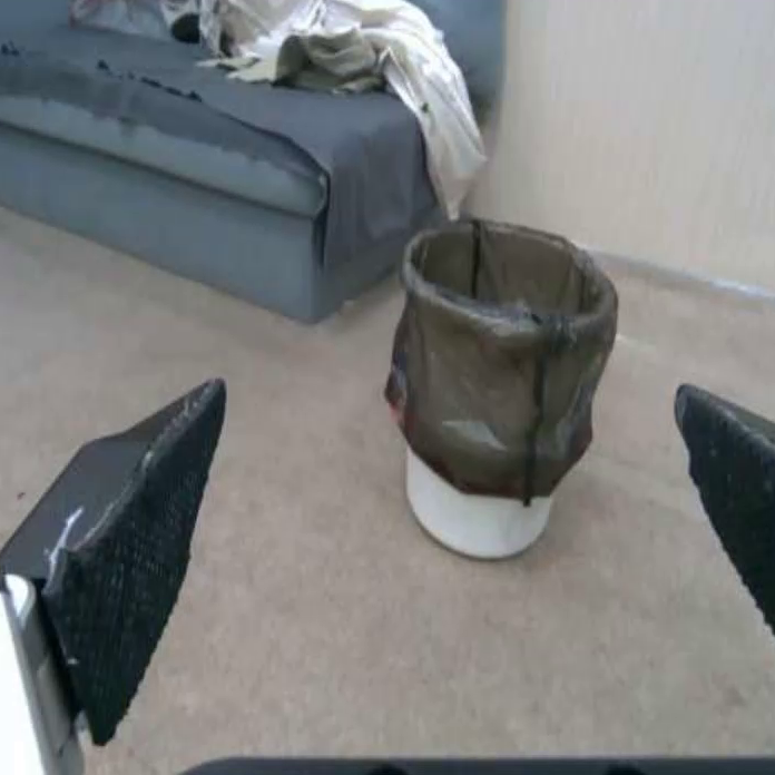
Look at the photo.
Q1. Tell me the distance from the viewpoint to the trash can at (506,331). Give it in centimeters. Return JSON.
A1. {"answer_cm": 51.7}

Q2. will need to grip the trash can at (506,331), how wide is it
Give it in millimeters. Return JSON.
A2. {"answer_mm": 231}

